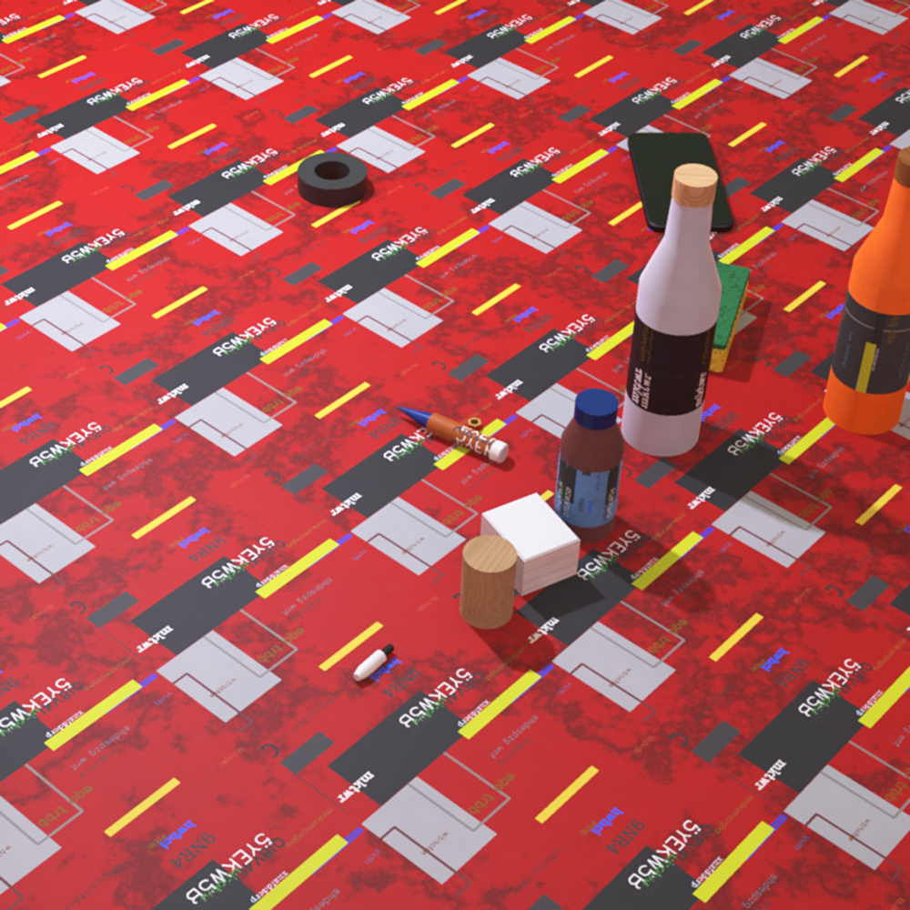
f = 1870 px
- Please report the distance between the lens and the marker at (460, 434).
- The marker at (460, 434) is at a depth of 1.41 m.
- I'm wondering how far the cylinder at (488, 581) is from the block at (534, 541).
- The distance from the block at (534, 541) to the cylinder at (488, 581) is 0.06 m.
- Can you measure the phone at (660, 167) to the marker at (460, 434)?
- In the real scene, the phone at (660, 167) and the marker at (460, 434) are separated by 0.44 m, point to point.
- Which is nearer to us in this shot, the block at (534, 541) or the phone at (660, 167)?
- Of the block at (534, 541) and the phone at (660, 167), the shallower in depth is the block.
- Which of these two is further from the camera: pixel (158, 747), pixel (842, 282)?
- Out of pixel (158, 747) and pixel (842, 282), the one further from the camera is pixel (842, 282).
